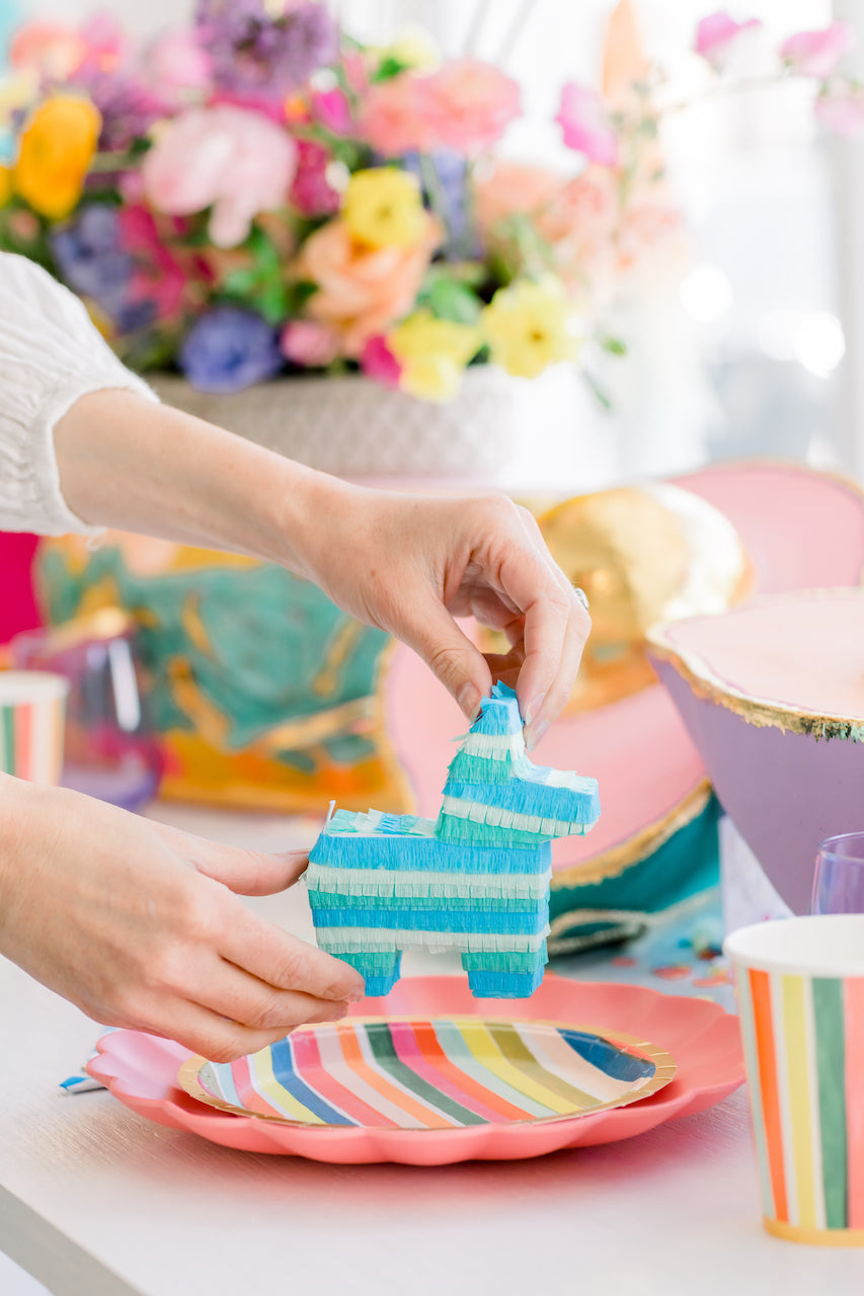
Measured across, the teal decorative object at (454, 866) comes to 10.9 cm.
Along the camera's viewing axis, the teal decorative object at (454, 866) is 81.6 cm out.
